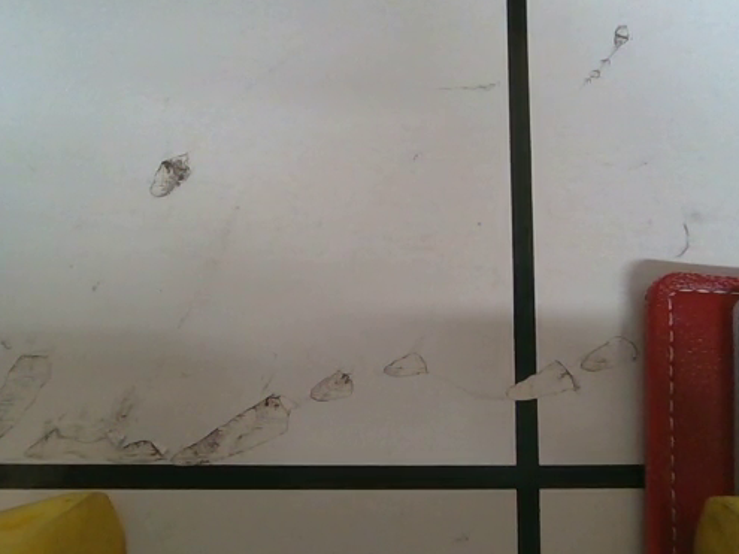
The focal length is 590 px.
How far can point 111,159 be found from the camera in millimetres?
106

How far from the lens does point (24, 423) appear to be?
3.82 inches

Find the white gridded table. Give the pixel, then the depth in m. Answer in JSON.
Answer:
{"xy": [221, 247], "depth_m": 0.104}

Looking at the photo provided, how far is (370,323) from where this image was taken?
0.334 ft

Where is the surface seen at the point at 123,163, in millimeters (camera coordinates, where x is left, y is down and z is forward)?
(43, -20, 106)

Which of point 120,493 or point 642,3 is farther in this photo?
point 642,3

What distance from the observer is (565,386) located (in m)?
0.100

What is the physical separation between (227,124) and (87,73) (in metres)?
0.027

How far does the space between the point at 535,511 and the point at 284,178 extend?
0.072 meters

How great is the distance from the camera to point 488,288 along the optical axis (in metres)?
0.103

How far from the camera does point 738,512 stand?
0.079 m

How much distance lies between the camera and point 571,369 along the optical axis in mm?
101

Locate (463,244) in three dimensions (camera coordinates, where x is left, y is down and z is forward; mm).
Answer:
(-17, -6, 105)

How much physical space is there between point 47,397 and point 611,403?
0.312ft

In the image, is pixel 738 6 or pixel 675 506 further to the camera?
pixel 738 6

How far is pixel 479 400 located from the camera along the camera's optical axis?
0.326 feet

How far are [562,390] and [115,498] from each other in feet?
0.250
